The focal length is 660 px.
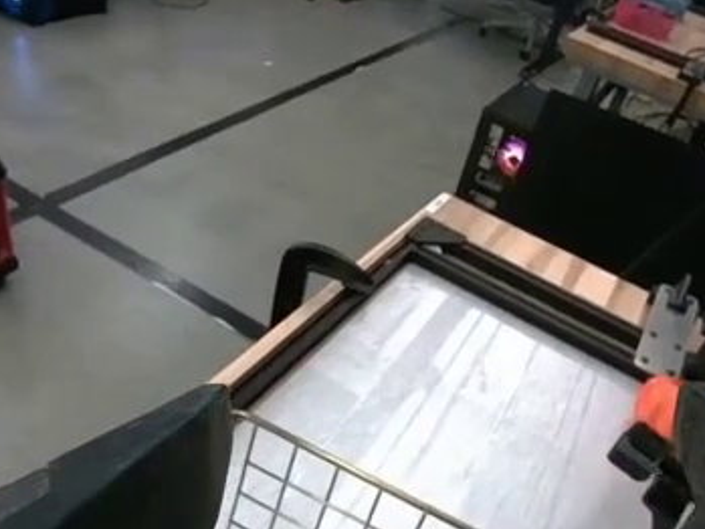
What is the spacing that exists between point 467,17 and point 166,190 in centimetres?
333.0

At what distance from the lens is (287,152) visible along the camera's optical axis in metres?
2.735

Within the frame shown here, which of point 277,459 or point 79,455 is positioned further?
point 277,459

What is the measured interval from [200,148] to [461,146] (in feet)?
4.022

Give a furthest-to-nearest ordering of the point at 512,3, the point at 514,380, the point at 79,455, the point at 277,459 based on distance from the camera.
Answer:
the point at 512,3 > the point at 514,380 > the point at 277,459 > the point at 79,455

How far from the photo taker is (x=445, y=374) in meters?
0.641

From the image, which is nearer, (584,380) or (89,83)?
(584,380)

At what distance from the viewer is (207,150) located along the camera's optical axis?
8.567 ft

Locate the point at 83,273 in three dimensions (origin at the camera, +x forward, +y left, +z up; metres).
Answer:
(1.903, 0.758, -0.028)

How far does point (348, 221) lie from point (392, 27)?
2355mm

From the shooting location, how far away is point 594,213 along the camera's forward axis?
193.2 cm

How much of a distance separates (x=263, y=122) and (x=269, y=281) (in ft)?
3.584

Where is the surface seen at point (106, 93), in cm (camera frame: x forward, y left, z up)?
(279.0, 100.6, 69.6)

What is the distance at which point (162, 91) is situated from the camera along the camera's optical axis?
2.919 metres

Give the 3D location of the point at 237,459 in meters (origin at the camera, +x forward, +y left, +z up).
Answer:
(0.517, 0.091, -0.155)

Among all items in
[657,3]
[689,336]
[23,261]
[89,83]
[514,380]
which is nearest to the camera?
[514,380]

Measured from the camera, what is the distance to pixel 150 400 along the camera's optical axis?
62.62 inches

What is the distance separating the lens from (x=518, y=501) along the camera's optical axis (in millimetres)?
536

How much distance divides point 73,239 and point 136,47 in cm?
155.0

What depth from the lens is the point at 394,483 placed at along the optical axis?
1.732 feet

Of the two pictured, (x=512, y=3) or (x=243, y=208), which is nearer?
(x=243, y=208)

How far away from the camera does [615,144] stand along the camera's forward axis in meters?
1.844

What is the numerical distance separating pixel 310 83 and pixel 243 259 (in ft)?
4.966
